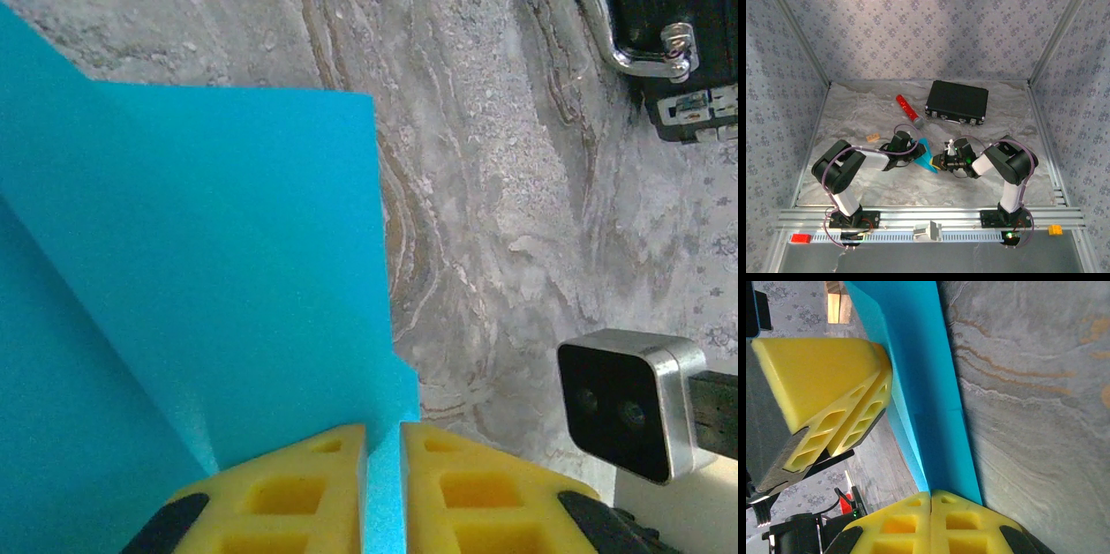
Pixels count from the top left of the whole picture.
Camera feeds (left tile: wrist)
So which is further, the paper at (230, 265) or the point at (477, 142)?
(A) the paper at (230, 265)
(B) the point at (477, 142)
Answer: (B)
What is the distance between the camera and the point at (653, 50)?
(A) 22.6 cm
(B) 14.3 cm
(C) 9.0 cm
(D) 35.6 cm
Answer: (A)
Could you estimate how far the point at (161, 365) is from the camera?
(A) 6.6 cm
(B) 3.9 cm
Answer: (A)
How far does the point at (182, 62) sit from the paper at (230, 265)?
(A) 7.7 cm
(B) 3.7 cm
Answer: (B)
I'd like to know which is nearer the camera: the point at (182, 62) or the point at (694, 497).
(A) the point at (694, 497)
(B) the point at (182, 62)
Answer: (B)
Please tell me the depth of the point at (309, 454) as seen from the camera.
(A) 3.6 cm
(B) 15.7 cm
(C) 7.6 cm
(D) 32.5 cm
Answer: (C)
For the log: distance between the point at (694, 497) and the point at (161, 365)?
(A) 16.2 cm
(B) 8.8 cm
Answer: (A)
